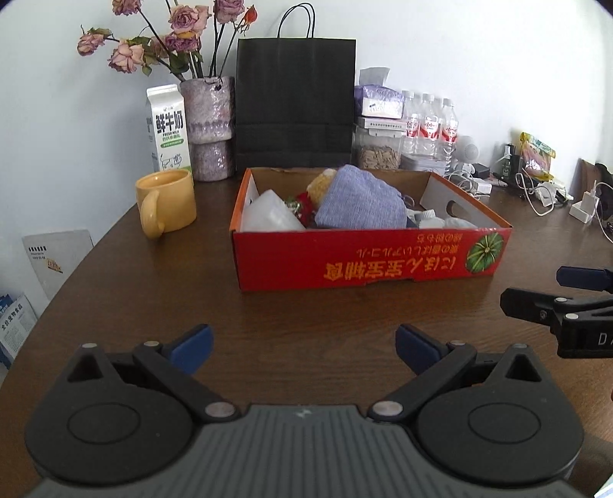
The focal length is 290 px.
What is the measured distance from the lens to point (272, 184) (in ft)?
1.492

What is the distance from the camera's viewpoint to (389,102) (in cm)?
52.9

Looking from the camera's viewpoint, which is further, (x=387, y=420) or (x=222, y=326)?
(x=222, y=326)

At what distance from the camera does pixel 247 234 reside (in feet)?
0.820

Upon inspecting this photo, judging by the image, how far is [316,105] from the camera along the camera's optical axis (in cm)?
54.6

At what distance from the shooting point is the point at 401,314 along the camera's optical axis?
10.42 inches

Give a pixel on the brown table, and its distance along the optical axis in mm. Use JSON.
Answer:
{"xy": [307, 307], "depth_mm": 275}

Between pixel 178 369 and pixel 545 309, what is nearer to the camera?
pixel 178 369

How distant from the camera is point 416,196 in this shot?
494 millimetres

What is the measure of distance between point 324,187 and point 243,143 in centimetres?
32.8

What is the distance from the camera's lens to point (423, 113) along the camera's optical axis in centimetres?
63.7

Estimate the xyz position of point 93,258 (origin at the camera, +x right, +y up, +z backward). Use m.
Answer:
(-0.311, -0.004, -0.338)

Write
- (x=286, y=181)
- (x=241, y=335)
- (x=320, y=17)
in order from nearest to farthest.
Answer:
(x=241, y=335)
(x=286, y=181)
(x=320, y=17)

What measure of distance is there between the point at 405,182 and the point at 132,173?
2.313 feet

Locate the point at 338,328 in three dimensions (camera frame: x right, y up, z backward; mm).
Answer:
(31, -65, -252)

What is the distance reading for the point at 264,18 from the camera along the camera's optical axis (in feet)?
1.660

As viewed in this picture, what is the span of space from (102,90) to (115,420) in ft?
2.837

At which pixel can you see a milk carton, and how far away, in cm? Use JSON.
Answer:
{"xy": [168, 128], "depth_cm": 48.8}

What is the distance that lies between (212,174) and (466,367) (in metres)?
0.633
